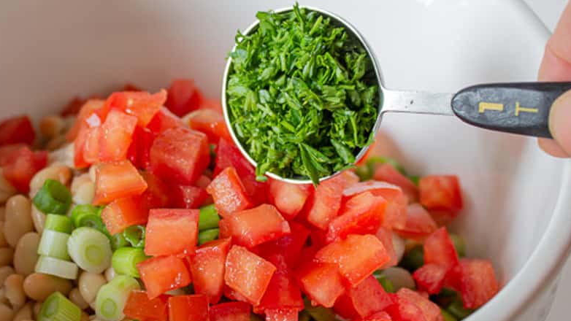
Input: If you measured straight from the green herb pile at (301,95) to the diced tomato at (355,256) with a ruler, what would you get? Measure in mm.
Output: Around 44 mm
Input: Can you tell how far the green herb pile is from the camera? Measure in mm.
Output: Around 335 mm
Input: I want to know how far the surface at (296,86) is from the camera. Measure in mm.
Output: Around 336 mm
Input: How far away does the diced tomato at (355,256) sit from the point where this was shot? Measure in mm.
Output: Around 332 mm
Input: Distance of the surface at (485,219) from the lens? Measure in mm.
Output: Around 371 mm
Input: What's the range from the camera to the surface at (312,241)? Measure in mm.
Output: Around 354 mm
Input: Please report the distance between the lens and the surface at (315,209). Measure in mm.
Output: Around 347 mm
Input: Estimate, in the real 3D scene, the distance from the surface at (312,241) to the surface at (315,209). Measure in mm.
Output: Around 12 mm
